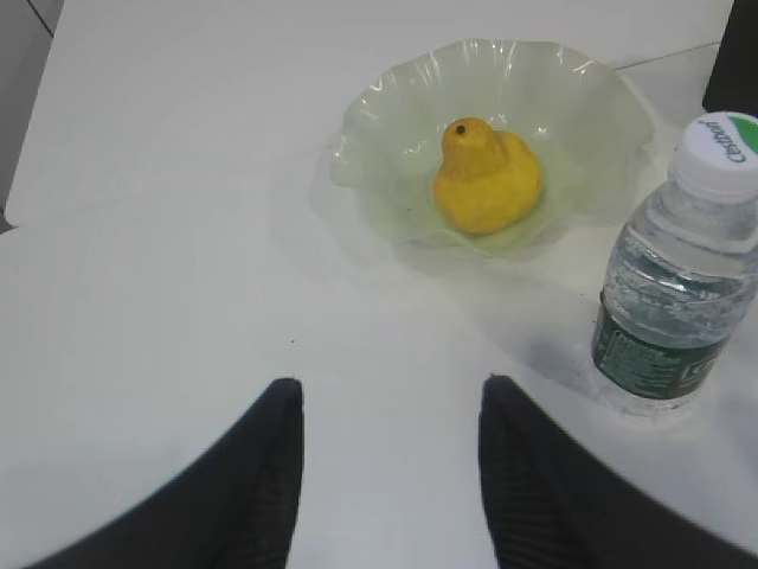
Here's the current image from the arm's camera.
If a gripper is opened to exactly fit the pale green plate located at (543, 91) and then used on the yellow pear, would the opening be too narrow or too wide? too wide
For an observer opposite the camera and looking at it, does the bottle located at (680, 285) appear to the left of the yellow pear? yes
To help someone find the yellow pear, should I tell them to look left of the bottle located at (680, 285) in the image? yes
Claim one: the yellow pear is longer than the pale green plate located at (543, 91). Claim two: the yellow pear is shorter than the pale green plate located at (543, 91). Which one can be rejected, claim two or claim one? claim one
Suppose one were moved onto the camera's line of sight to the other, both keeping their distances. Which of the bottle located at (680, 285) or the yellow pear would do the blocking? the bottle
